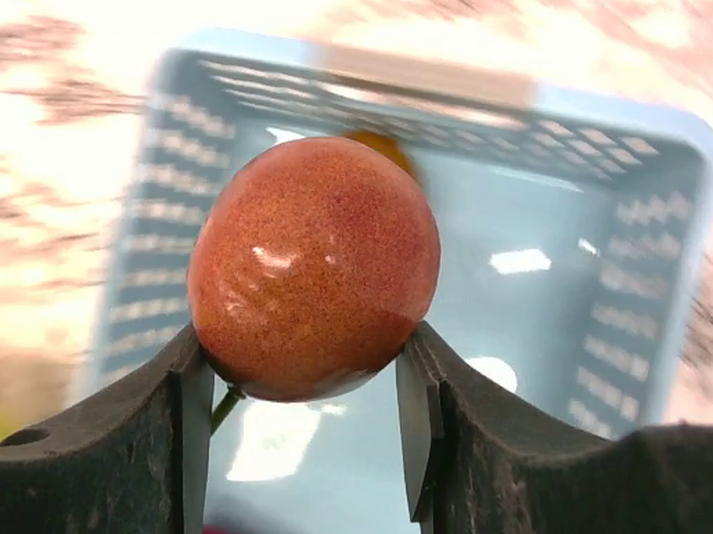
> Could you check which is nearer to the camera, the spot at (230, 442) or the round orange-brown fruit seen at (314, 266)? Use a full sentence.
Depth-wise, of the spot at (230, 442) and the round orange-brown fruit seen at (314, 266), the nearer is the round orange-brown fruit seen at (314, 266).
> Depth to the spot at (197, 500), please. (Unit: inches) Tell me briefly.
The spot at (197, 500) is at a depth of 4.3 inches.
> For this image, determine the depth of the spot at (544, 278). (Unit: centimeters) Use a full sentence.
From the lens, the spot at (544, 278) is about 26.7 centimeters away.
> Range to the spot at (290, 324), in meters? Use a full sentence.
Seen from the camera, the spot at (290, 324) lies at a depth of 0.104 meters.
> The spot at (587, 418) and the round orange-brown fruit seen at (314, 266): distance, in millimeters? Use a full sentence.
Between the spot at (587, 418) and the round orange-brown fruit seen at (314, 266), the distance is 177 millimeters.
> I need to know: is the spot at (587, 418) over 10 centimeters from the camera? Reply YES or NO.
YES
